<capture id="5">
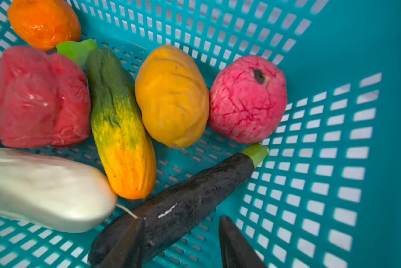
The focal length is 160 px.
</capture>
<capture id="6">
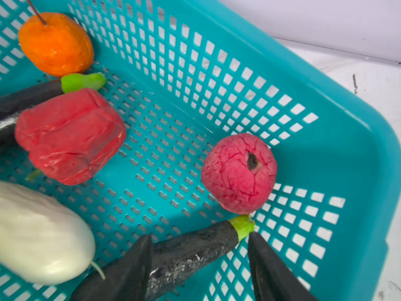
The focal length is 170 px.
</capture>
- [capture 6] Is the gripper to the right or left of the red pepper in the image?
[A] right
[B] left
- A
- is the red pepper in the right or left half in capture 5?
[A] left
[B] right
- A
